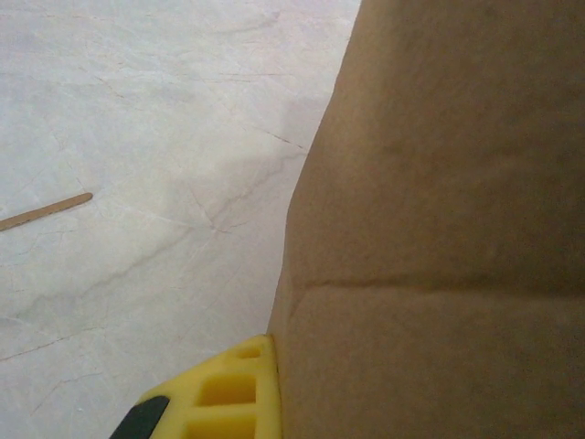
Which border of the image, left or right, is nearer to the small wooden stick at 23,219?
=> Left
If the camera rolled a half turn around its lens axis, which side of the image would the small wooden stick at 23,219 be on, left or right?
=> Right
